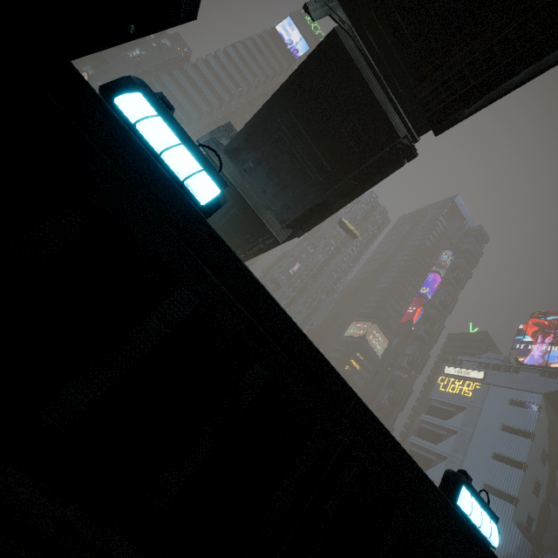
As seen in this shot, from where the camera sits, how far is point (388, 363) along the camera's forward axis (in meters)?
77.9

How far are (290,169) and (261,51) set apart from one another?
7309 centimetres

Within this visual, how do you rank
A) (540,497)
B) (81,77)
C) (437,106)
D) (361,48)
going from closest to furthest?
(81,77) → (437,106) → (361,48) → (540,497)

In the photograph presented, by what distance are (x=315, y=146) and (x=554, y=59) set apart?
671 centimetres

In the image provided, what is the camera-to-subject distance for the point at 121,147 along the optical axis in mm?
2297

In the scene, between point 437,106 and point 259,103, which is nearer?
point 437,106

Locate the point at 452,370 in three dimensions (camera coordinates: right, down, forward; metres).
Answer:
(44.54, 23.33, 71.44)

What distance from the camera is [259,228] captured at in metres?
14.0

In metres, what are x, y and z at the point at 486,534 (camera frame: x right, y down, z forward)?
(2.84, 3.50, 3.82)

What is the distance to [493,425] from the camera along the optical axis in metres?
56.4

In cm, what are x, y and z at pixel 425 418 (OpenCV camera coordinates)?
(3504, 3336, 6694)

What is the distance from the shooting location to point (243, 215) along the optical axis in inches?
556

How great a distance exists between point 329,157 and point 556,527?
112389 millimetres

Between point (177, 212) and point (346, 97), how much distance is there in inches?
396

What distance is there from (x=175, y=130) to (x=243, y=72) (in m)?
74.9

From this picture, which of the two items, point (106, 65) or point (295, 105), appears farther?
point (106, 65)

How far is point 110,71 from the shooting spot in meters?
53.2

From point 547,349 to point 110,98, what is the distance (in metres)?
85.5

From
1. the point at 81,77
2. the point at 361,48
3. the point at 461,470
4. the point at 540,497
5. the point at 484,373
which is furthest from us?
the point at 484,373

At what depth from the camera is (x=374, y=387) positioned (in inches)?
2928

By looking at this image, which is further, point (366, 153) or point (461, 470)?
point (366, 153)

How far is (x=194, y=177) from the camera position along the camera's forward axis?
2.51m

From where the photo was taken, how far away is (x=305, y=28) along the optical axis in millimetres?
69062
